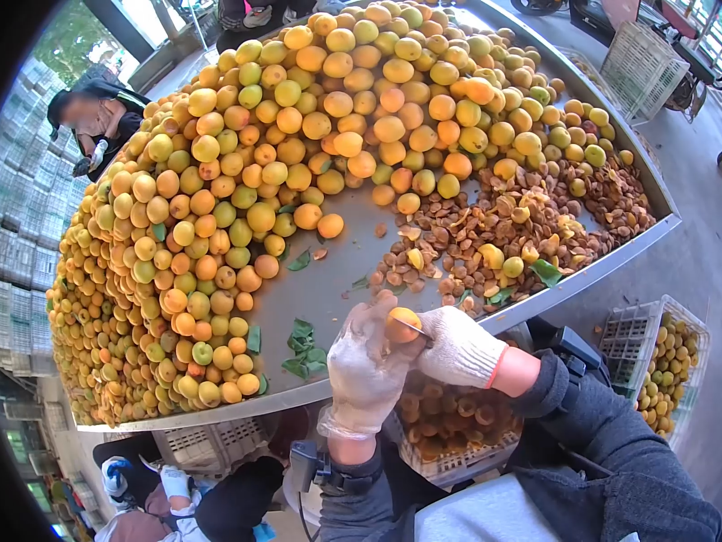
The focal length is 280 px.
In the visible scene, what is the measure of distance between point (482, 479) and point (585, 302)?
0.642 meters

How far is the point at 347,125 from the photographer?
0.402 meters

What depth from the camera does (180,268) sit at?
38.8cm

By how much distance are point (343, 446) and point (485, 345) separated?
18.0cm

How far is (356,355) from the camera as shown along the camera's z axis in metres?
0.241

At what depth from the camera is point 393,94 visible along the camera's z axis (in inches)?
14.34

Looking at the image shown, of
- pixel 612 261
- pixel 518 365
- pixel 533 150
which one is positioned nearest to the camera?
pixel 518 365

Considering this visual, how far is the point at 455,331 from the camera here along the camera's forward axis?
258 millimetres

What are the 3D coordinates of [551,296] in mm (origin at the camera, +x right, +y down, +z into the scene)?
(267, 36, 325)

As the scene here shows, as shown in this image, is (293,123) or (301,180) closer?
(293,123)

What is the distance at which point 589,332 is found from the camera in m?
0.673

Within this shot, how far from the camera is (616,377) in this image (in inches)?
18.99

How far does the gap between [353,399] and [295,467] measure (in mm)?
118

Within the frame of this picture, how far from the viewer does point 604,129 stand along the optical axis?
0.369m

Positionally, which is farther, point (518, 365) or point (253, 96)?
point (253, 96)

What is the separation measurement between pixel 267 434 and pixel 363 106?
100.8 centimetres

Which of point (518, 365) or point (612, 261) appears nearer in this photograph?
point (518, 365)

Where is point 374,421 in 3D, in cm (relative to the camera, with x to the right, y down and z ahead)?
(1.0, 14.4, 23.8)

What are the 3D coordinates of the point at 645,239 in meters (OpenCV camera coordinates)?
(0.506, -0.060, 0.297)

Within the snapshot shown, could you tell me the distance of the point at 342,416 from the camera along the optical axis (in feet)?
0.805

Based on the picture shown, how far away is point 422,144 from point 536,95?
28.3 cm

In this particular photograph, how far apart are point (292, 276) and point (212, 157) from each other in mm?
245

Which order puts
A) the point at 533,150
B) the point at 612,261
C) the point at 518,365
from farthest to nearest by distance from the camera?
the point at 533,150 → the point at 612,261 → the point at 518,365
